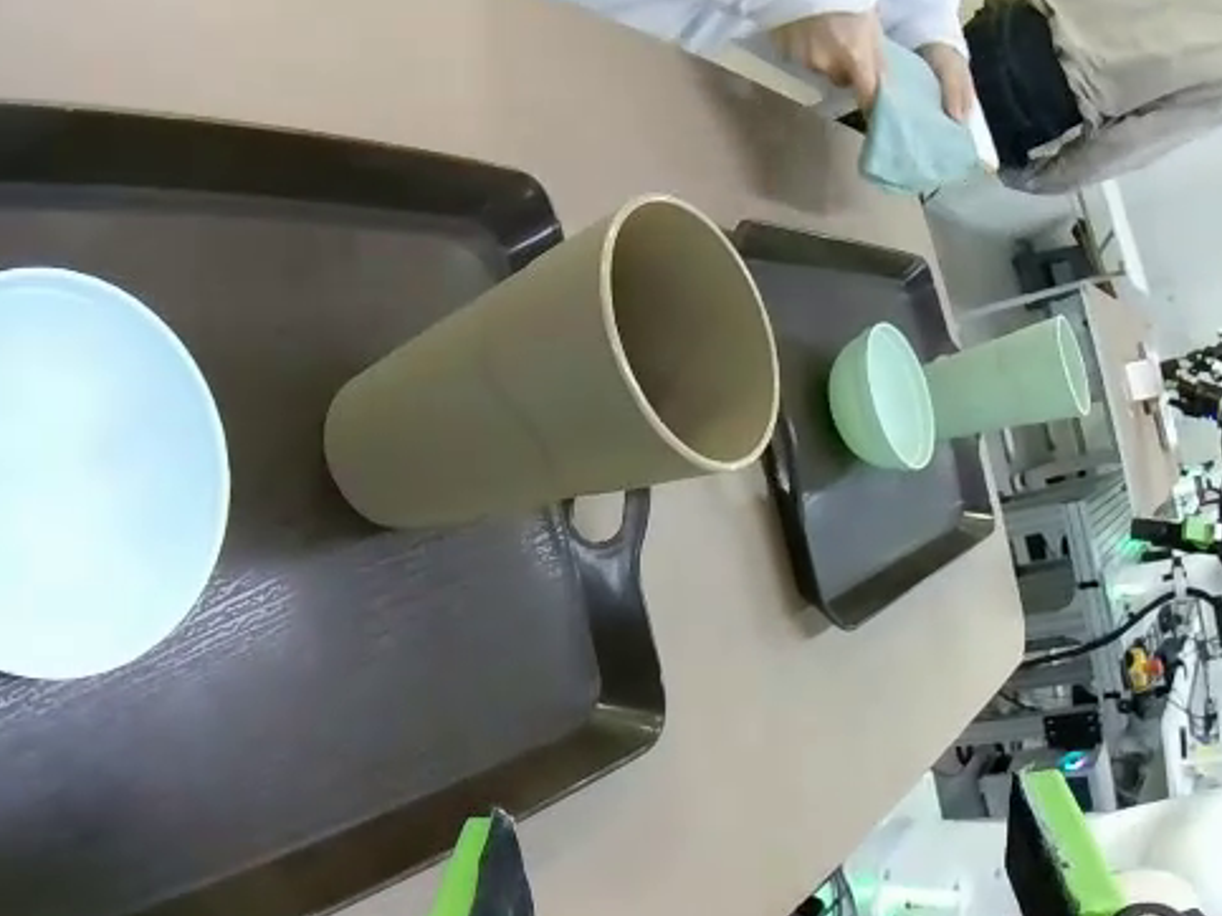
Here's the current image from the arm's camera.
How wide is the tan cup seen at column 616, row 368, for grasping purposes?
Roughly 7.5 centimeters
Would you say the tan cup seen at column 616, row 368 or the mint green bowl seen at column 881, row 406 is farther from the camera?
The mint green bowl
